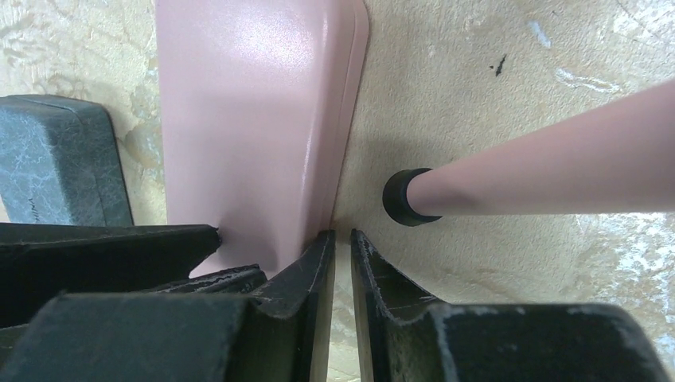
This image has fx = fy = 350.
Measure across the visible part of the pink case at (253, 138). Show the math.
Real size ≈ 7.2 cm
Endpoints: (163, 138), (346, 138)
Apparent size = 346 - 163 = 183 px
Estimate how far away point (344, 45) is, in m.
0.10
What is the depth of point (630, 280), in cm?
11.4
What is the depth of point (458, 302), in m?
0.14
